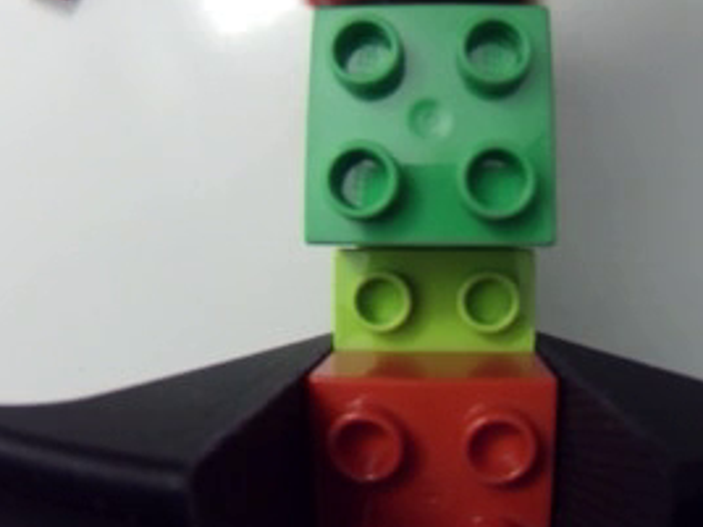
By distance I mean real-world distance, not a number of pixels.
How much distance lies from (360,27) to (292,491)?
0.197 ft

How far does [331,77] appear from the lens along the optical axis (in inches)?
2.99

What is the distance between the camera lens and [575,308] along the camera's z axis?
0.594ft

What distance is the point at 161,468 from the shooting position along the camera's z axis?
44 mm

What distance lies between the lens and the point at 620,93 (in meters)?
0.174

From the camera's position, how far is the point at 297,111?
0.651 feet

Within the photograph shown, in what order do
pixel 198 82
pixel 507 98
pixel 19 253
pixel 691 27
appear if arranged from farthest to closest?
pixel 19 253, pixel 198 82, pixel 691 27, pixel 507 98

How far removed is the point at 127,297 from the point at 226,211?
0.054m

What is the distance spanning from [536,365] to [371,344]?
0.088 ft

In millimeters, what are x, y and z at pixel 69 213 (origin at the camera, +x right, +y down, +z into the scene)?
(-114, -17, 222)

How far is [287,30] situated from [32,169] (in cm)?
12.5

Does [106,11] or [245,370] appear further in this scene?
[106,11]

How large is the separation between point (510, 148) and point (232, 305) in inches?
6.03

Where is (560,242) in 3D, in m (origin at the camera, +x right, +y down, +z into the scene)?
(0.066, -0.006, 0.181)

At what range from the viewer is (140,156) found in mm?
213

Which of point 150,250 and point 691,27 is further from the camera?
point 150,250

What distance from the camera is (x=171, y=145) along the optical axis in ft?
0.688

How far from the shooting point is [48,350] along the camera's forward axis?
227 millimetres

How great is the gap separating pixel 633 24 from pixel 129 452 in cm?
19.3

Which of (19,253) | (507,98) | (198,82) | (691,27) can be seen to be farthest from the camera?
(19,253)

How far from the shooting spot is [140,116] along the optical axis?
0.213 metres

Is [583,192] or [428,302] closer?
[428,302]

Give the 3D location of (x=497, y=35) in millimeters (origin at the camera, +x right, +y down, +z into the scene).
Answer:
(19, -30, 73)
